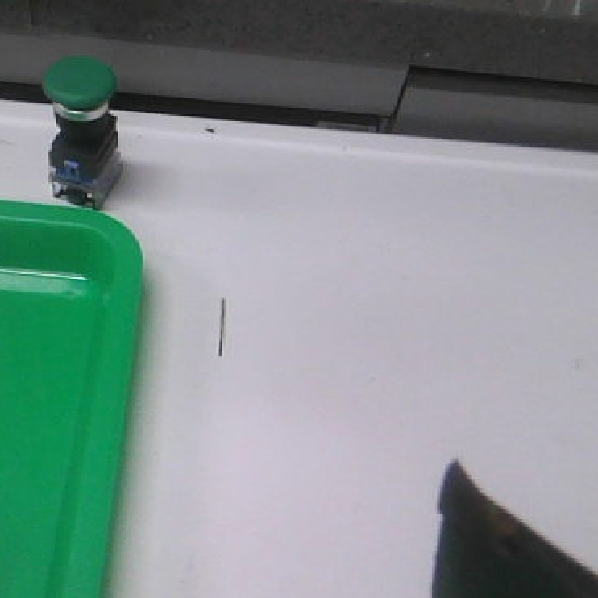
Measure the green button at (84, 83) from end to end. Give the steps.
Actual size ≈ 3.6 cm
Opposite edges: (44, 83), (116, 83)
Size in the image = 116 − 44 = 72 px
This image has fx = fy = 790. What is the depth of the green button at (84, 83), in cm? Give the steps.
Distance from the camera = focal length × actual size / size in the image = 790 × 3.6 / 72 = 39.5 cm
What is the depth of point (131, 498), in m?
0.352
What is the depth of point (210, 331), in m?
0.411
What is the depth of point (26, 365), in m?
0.387
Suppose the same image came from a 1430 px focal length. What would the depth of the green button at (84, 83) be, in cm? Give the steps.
Distance from the camera = focal length × actual size / size in the image = 1430 × 3.6 / 72 = 71.5 cm
